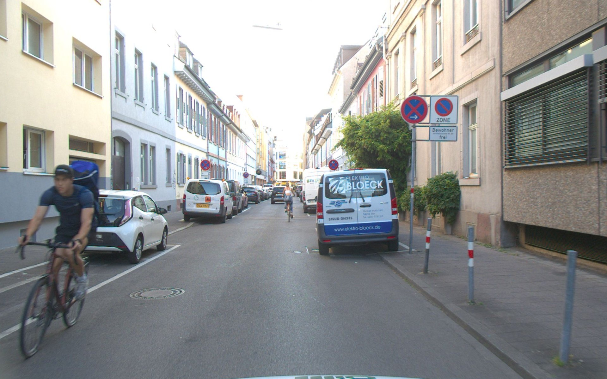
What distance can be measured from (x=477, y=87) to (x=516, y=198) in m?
3.39

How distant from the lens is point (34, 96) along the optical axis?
1323cm

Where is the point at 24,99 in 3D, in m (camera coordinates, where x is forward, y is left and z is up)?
(12.74, 7.10, 2.07)

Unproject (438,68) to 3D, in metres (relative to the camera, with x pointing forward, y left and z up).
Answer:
(16.49, -4.19, 3.64)

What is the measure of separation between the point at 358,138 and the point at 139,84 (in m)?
10.6

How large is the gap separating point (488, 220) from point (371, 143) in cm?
803

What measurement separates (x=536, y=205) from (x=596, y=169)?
6.75 feet

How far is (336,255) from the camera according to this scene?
11.6 meters

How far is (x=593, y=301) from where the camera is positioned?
634 centimetres

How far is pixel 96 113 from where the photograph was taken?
685 inches

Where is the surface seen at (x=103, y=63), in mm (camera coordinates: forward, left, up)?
(18012, 7227, 4125)

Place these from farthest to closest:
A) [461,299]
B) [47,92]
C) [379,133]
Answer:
[379,133] → [47,92] → [461,299]

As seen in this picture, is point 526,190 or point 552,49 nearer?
point 552,49

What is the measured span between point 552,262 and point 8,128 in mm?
12098

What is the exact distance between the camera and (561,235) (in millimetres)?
9681

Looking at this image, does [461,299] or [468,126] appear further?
[468,126]

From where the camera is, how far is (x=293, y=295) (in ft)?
24.2

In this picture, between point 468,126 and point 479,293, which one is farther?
point 468,126

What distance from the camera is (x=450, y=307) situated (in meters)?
6.57

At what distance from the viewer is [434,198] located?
1457cm

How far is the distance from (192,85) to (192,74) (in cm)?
215

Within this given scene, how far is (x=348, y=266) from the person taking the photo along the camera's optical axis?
397 inches

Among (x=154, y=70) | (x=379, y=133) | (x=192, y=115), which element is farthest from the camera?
(x=192, y=115)
